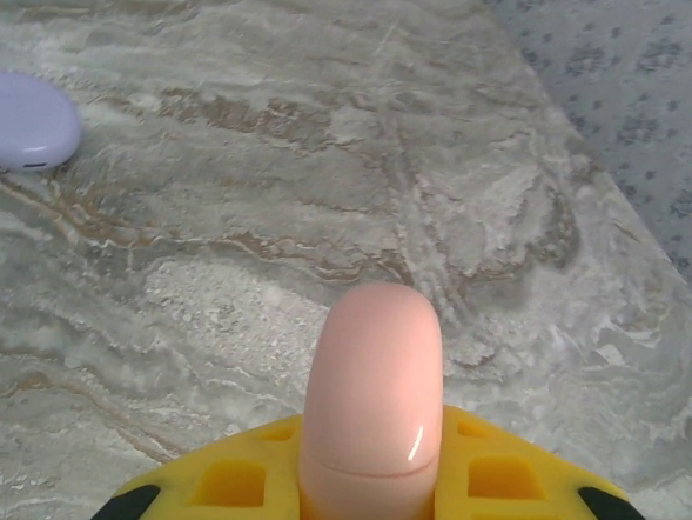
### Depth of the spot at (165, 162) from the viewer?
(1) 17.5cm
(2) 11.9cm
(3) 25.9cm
3

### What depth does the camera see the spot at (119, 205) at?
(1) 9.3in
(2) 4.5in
1

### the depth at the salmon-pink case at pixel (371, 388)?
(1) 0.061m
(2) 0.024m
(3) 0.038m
1

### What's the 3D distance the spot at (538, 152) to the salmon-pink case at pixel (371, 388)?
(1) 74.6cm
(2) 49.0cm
2

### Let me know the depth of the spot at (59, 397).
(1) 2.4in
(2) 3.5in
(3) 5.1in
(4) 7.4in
4

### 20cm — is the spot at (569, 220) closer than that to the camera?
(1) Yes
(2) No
2

